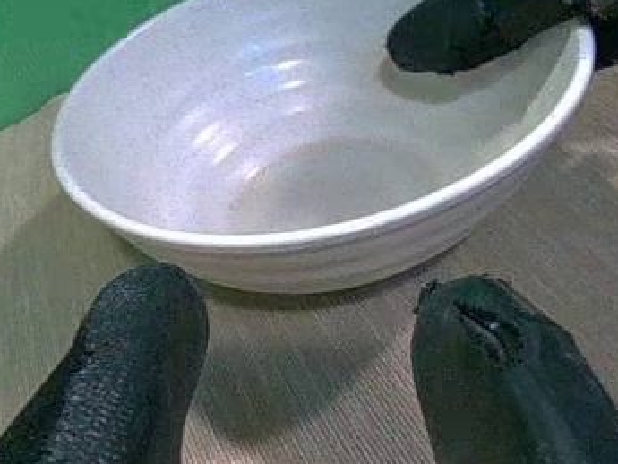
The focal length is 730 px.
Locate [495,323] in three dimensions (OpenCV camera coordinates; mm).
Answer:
(20, 10, 83)

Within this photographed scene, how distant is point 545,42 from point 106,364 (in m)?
0.194

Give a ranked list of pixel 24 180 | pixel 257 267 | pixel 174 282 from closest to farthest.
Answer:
pixel 174 282, pixel 257 267, pixel 24 180

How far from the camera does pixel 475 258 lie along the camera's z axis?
24.9cm

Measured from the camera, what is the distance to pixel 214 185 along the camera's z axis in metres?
0.283

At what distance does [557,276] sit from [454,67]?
77 mm

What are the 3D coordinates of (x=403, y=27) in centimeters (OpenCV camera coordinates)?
(3.2, -7.1, 25.8)

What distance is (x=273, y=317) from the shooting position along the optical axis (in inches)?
9.70

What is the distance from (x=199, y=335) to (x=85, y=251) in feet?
0.689

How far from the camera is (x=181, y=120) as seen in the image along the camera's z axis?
0.282m

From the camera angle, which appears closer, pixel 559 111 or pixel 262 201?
pixel 559 111

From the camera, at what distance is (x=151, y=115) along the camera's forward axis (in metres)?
0.273

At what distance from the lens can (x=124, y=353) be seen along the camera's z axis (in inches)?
2.84

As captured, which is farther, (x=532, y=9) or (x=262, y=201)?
(x=262, y=201)

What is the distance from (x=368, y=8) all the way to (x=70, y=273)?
155 millimetres

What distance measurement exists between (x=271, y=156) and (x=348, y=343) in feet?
0.310

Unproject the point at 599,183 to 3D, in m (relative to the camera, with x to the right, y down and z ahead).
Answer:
(0.100, -0.017, 0.263)

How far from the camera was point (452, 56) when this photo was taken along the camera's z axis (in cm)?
24.5

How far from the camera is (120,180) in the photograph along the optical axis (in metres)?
0.249

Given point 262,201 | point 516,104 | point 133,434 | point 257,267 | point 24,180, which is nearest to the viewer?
point 133,434

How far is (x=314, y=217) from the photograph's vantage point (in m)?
0.271

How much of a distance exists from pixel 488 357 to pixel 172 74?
227mm

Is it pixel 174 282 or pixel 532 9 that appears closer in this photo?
pixel 174 282
